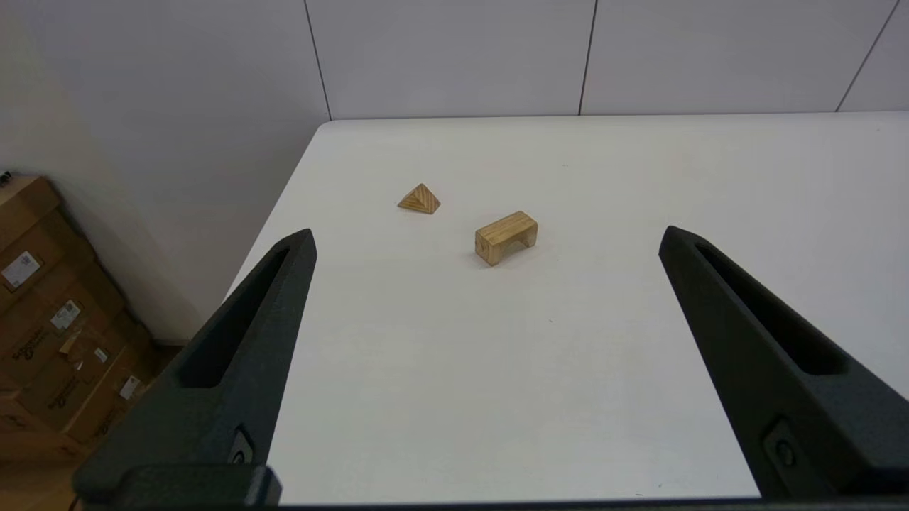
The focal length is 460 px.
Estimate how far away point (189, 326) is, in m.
1.151
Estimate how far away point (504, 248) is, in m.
0.464
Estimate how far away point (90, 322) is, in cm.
99.6
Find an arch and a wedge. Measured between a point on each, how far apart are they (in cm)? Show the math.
Arch: pixel (505, 238), depth ≈ 46.0 cm
Wedge: pixel (420, 200), depth ≈ 54.1 cm
Difference across the image ≈ 10.4 cm
Depth difference = 54.1 − 46.0 = 8.1 cm
Total distance = √(difference across the image² + depth difference²) = √(10.4² + 8.1²) = 13.2 cm
